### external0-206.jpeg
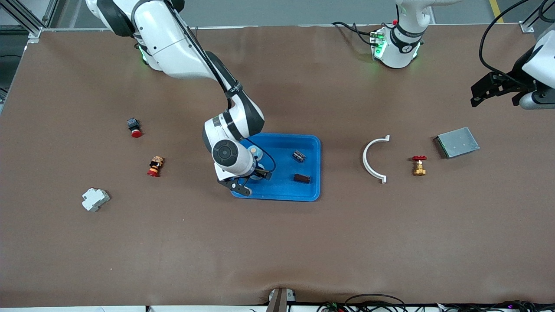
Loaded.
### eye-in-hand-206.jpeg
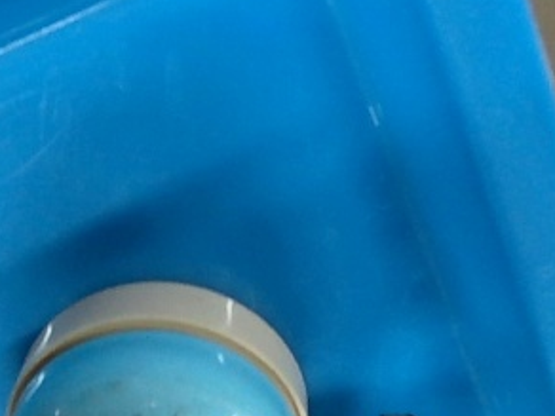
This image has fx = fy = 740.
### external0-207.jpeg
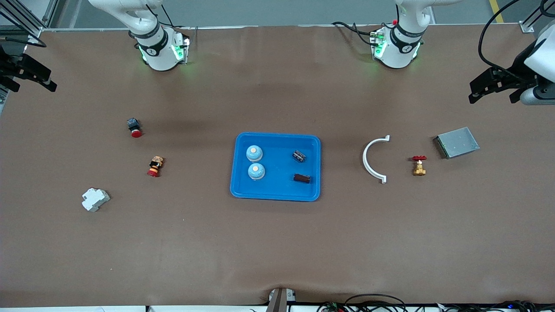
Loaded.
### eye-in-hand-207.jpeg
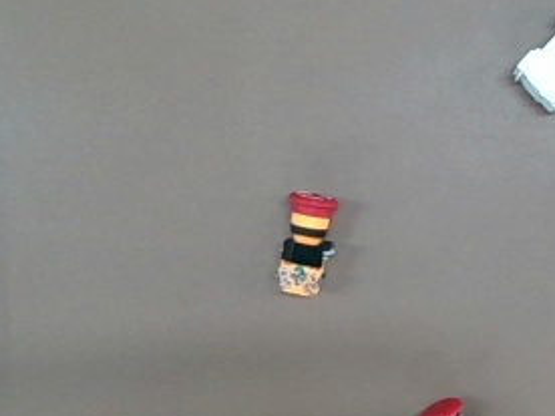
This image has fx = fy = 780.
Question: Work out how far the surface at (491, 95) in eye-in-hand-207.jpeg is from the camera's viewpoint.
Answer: 59.6 centimetres.

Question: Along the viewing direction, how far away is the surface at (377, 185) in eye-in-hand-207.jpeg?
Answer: 61.5 centimetres.

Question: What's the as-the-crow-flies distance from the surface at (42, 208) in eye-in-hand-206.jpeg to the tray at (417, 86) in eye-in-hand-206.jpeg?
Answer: 7.8 centimetres.

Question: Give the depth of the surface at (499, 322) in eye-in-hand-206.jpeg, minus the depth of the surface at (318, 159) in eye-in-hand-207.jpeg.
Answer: -48.3 centimetres.

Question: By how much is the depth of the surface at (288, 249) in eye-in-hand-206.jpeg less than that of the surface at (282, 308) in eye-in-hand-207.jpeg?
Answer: 47.8 centimetres.

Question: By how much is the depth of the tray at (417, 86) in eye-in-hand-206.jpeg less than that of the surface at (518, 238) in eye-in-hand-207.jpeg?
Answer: 46.5 centimetres.

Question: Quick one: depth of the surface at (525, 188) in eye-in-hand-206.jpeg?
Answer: 12.0 centimetres.

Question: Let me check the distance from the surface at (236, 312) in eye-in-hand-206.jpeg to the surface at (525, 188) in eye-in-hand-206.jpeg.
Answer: 6.0 centimetres.

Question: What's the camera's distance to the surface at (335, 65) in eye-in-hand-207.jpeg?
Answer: 62.0 centimetres.

